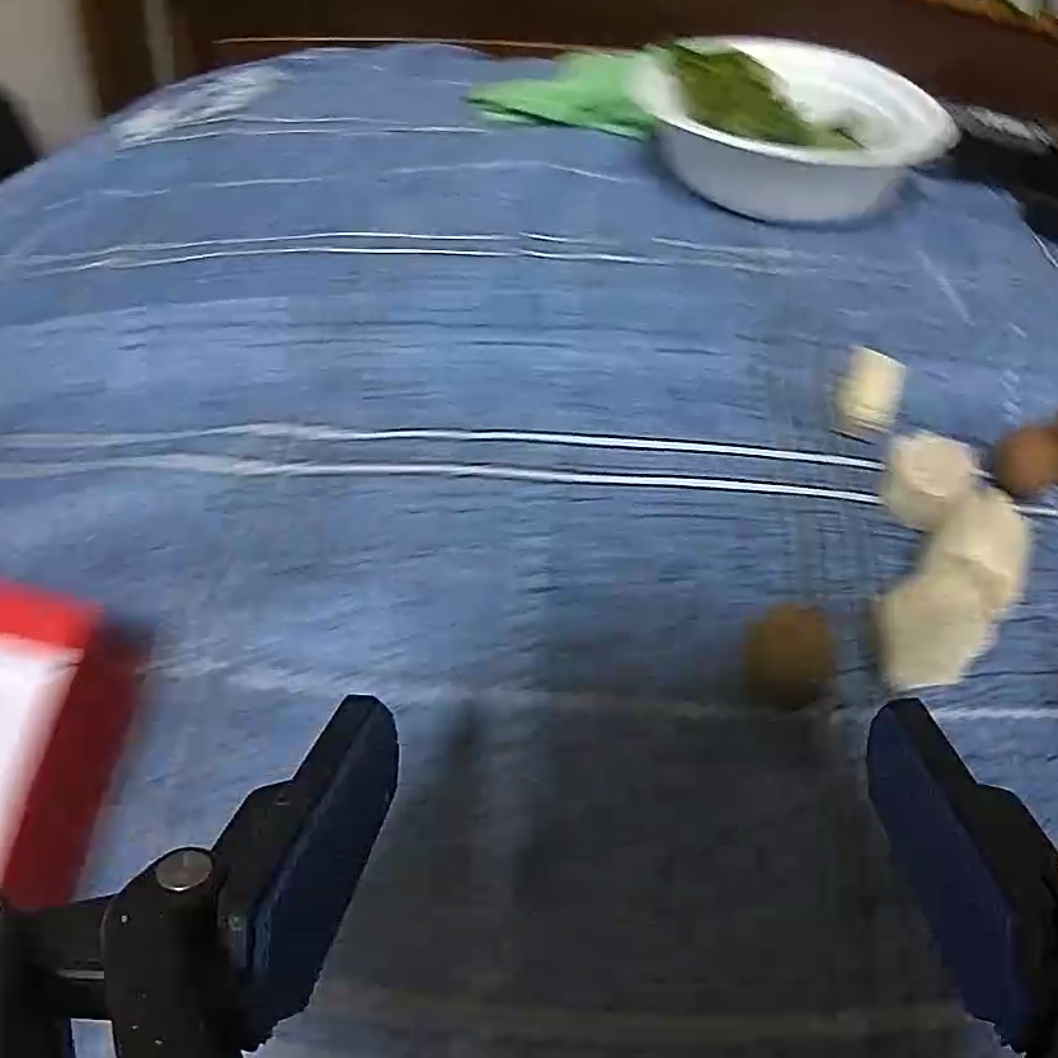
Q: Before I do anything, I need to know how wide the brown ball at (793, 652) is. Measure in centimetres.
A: Maybe 2.0 cm.
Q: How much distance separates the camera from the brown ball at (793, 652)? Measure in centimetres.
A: The depth is 15.9 cm.
